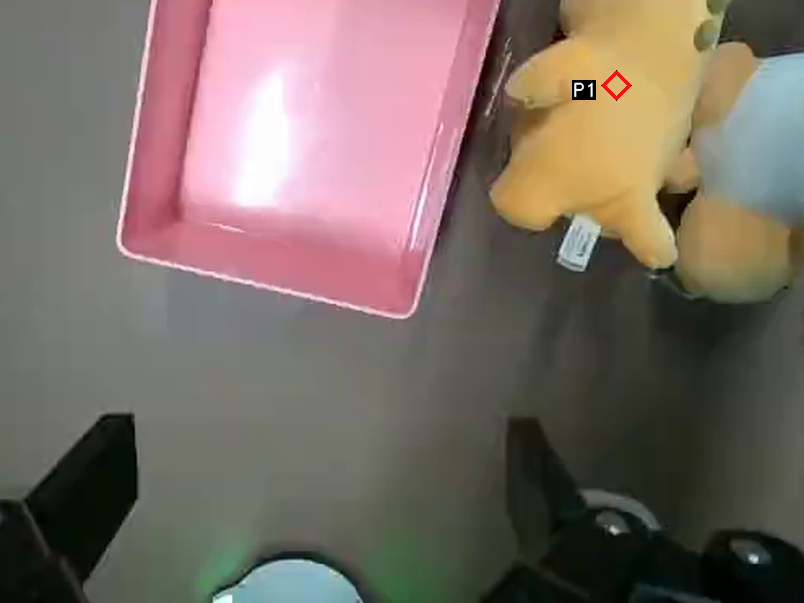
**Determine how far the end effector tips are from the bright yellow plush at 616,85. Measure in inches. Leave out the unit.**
14.9

